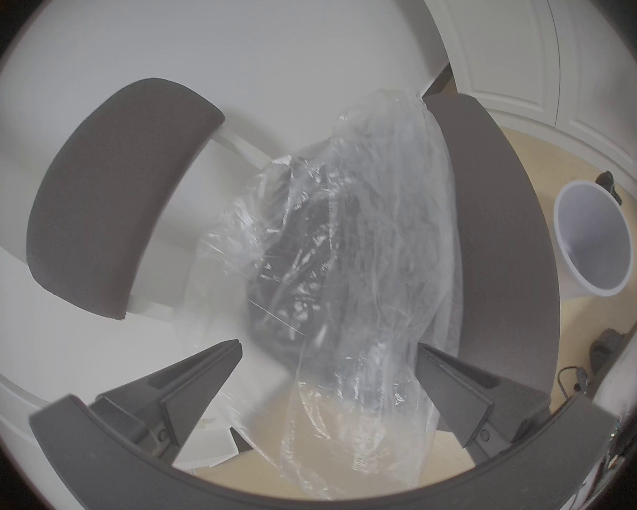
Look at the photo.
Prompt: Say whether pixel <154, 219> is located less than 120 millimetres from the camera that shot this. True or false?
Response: False

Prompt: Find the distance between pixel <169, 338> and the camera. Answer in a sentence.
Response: Relative to the camera, pixel <169, 338> sits at a depth of 284 millimetres.

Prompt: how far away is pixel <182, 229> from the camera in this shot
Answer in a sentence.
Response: Relative to the camera, pixel <182, 229> sits at a depth of 429 millimetres.

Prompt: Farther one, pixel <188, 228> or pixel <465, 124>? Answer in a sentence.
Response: Seen from the camera, of pixel <188, 228> and pixel <465, 124> the further one is pixel <188, 228>.

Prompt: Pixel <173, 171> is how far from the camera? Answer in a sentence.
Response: Relative to the camera, pixel <173, 171> sits at a depth of 209 millimetres.

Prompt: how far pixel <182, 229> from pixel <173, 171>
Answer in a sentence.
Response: The straight-line distance between pixel <182, 229> and pixel <173, 171> is 277 millimetres.

